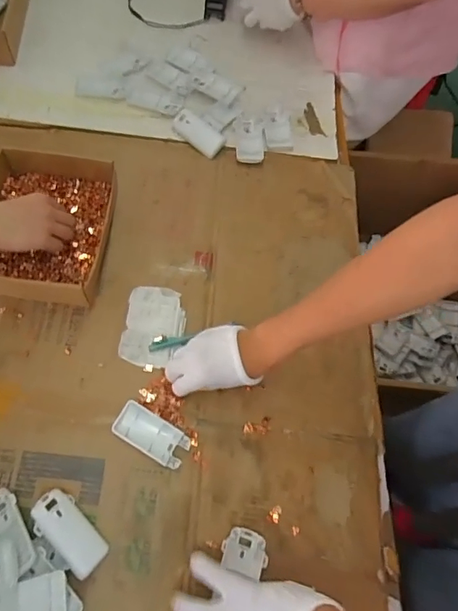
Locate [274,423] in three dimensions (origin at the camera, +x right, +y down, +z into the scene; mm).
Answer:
(55, 151, 615)

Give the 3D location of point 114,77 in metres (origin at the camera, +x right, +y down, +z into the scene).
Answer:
(-0.197, -0.393, 0.761)

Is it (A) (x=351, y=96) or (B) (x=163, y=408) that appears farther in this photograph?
(A) (x=351, y=96)

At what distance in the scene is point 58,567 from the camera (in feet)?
1.637

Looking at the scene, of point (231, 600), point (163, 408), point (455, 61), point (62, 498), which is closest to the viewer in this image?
point (231, 600)

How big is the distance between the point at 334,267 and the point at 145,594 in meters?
0.494

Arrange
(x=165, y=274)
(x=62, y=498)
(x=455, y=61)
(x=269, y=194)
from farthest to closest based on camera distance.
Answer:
(x=455, y=61) → (x=269, y=194) → (x=165, y=274) → (x=62, y=498)

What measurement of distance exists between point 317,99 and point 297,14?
0.464 feet

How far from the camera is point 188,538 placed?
0.551 m

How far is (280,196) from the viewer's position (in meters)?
0.744

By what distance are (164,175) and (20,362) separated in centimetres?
35.7

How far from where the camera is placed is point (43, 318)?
61.7cm

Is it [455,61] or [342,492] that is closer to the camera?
[342,492]

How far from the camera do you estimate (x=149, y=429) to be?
57.7 centimetres

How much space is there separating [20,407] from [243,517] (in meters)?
0.306

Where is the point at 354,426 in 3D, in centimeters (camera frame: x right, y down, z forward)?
(15.9, 15.6, 63.2)

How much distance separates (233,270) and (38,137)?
39.1 centimetres

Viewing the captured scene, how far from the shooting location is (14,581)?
0.476m

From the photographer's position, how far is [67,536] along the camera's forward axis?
50.7 cm

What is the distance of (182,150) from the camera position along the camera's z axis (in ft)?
2.441

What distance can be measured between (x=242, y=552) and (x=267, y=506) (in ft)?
0.192

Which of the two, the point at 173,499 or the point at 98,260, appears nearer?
the point at 173,499

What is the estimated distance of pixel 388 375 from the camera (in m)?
0.998
